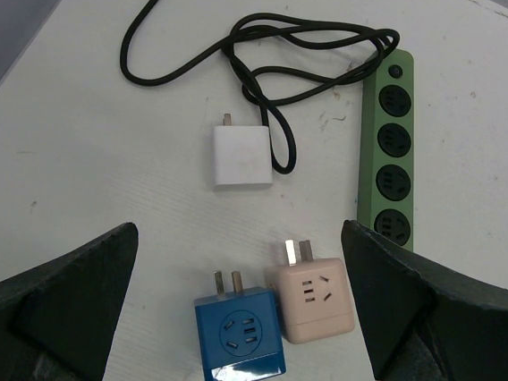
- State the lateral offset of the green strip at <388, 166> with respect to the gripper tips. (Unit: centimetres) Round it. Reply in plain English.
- Close to 13 cm right.
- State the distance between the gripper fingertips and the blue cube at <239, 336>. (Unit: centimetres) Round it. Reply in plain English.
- About 14 cm.
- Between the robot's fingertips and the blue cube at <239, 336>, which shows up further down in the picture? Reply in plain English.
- In the picture, the blue cube at <239, 336> appears further down.
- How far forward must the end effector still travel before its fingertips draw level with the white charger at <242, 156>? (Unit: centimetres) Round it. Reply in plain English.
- About 14 cm along the axis.
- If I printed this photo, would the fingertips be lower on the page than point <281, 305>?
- No.
